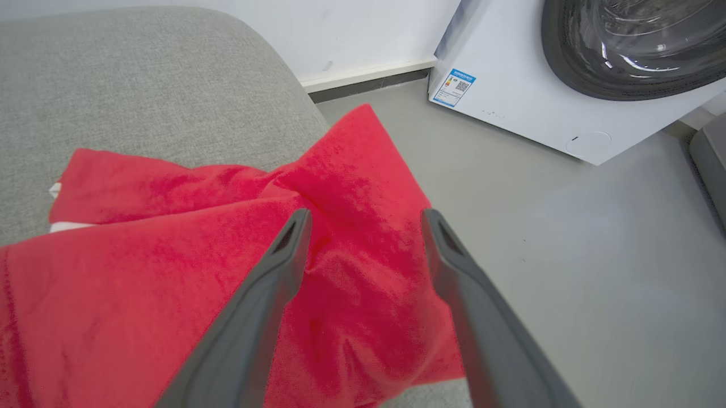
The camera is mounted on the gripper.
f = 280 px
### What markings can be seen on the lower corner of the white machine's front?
There is a blue and white sticker with a small square code and a yellow warning symbol.

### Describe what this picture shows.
A gripper with two dark fingers is over a red cloth on a grey fabric surface, with a grey floor and a white front-loading machine beyond.

### Estimate depth: the garment located at [170, 272].
11.4cm

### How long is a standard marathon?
A standard marathon is about 42.2 kilometres, or 26.2 miles.

### How far off is the spot at [336, 64] from whoever took this picture?
65.9cm

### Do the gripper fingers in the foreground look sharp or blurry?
They look blurry and out of focus.

